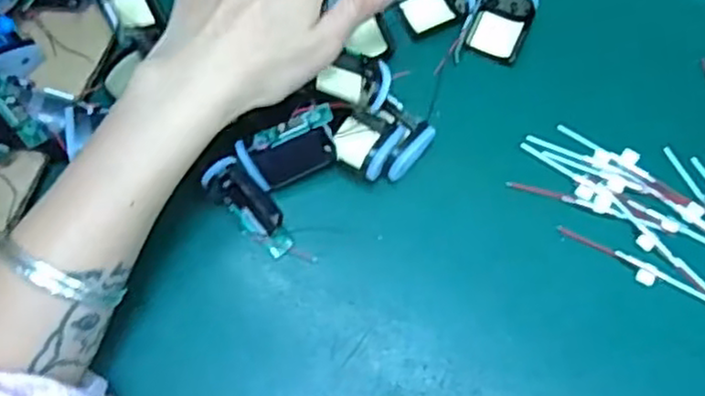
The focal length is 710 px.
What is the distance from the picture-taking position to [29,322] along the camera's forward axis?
304mm

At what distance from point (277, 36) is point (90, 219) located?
120 millimetres

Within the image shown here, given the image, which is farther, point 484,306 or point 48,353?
point 484,306

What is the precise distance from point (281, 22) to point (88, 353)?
177 mm

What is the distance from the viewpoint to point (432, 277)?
1.240 feet

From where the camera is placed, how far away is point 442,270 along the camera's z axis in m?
0.38

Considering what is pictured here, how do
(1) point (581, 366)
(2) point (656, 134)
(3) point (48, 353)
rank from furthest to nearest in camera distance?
(2) point (656, 134) > (1) point (581, 366) > (3) point (48, 353)

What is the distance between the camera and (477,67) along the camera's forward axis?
1.382 ft

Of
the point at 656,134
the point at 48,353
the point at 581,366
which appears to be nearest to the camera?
the point at 48,353

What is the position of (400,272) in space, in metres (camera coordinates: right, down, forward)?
(0.026, 0.039, 0.379)

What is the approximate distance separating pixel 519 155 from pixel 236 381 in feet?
0.65

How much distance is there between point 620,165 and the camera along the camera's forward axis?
39.7 centimetres

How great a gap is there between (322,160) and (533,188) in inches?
4.68

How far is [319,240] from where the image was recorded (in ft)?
1.27

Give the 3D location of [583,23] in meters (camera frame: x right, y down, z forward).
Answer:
(0.141, -0.106, 0.431)

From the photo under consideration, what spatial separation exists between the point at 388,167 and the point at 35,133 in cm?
18.8

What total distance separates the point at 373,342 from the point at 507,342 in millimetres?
69

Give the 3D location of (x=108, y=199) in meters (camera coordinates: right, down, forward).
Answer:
(-0.108, 0.001, 0.317)

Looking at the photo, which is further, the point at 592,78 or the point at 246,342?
the point at 592,78

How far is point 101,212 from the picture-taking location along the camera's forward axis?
31.6 centimetres

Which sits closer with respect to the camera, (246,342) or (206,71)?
(206,71)

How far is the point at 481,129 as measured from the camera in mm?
409

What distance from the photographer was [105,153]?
31.9 cm
